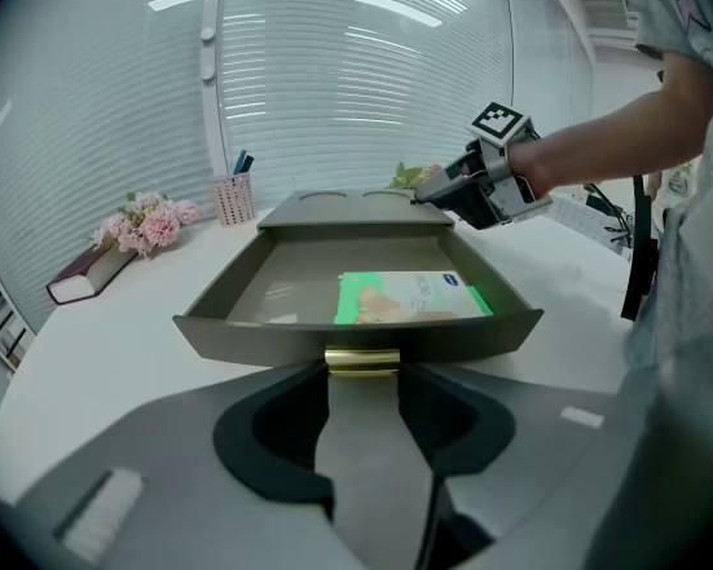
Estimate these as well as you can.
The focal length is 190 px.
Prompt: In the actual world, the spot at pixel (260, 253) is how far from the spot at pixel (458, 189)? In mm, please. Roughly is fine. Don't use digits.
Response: two hundred fifty-two millimetres

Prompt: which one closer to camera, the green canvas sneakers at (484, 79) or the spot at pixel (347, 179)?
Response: not in view

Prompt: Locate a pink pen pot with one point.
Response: (232, 197)

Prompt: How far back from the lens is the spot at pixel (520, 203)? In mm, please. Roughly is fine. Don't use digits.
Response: one hundred sixty-two millimetres

